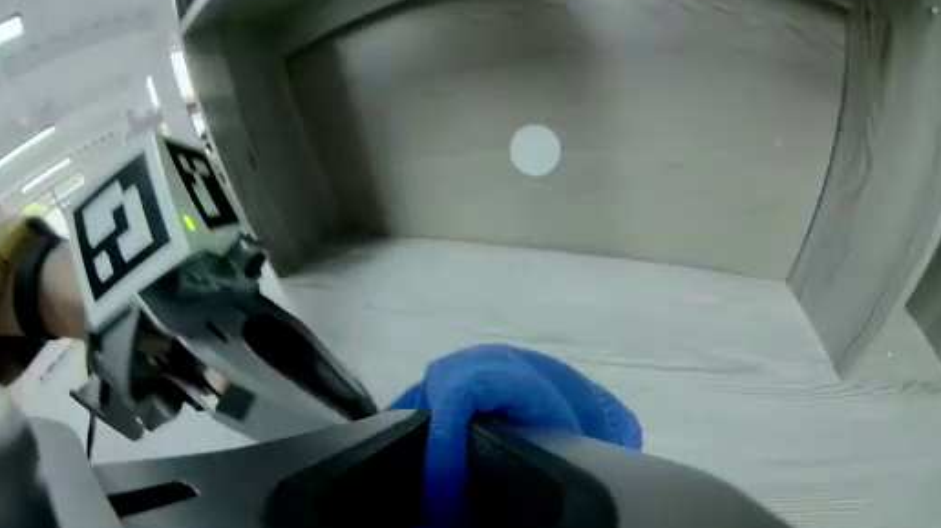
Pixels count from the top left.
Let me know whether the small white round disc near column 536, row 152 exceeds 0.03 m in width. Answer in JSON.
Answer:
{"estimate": true}
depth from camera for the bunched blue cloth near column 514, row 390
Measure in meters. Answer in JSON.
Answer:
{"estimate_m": 0.097}
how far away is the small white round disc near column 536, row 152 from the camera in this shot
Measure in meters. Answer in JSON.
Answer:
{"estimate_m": 0.252}
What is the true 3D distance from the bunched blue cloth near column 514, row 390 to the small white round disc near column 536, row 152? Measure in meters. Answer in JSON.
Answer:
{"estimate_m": 0.231}
